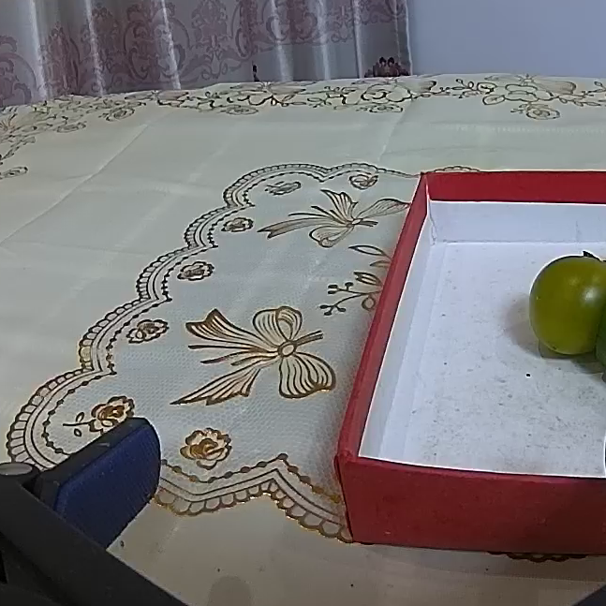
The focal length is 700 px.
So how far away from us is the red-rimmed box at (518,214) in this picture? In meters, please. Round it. Approximately 0.33 m.
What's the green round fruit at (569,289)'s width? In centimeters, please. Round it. I'd put it at 3 cm.
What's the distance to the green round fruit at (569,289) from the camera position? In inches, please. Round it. The depth is 9 in.
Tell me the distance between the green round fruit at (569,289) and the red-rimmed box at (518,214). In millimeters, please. About 97 mm, straight-line.
